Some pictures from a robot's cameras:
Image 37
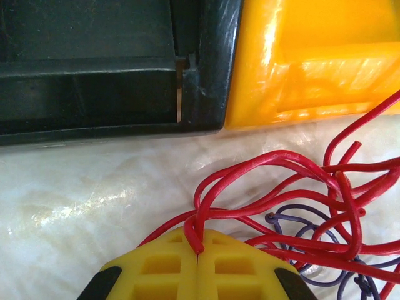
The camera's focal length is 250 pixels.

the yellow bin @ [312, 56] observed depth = 73 millimeters.
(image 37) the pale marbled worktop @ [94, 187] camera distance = 106 millimeters.
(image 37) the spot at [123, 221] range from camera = 107 millimeters.
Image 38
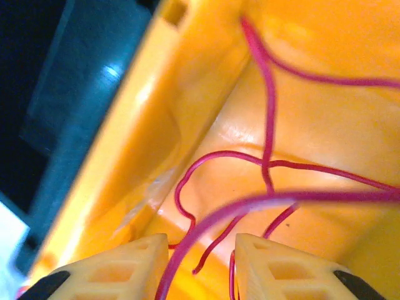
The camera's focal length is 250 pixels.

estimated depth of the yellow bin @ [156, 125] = 78 millimeters.
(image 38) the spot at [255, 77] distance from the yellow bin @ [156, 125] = 72 millimeters.
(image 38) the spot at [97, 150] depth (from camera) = 72 millimeters.
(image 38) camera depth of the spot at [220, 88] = 111 millimeters.
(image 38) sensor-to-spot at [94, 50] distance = 156 millimeters.
